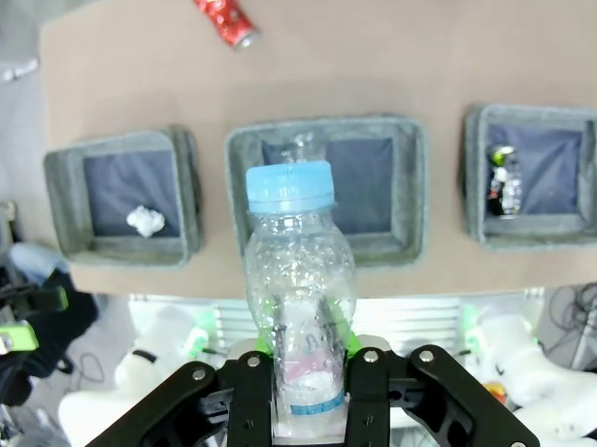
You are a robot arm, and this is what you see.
What is the distance between the camera and the brown table @ column 424, row 55? Answer in inches. Digits only.
Answer:
19.6
Find the difference in distance from the camera, the crumpled white paper ball @ column 142, row 219 versus the surface at column 426, row 183. Answer in inches. Digits only.
Answer:
4.5
For the log: distance between the crumpled white paper ball @ column 142, row 219 and the red can @ column 224, row 16? Answer in inches. Digits only.
Answer:
14.7
Give the depth of the red can @ column 224, row 16 relative to the camera. Answer in inches. Digits only.
Answer:
18.7
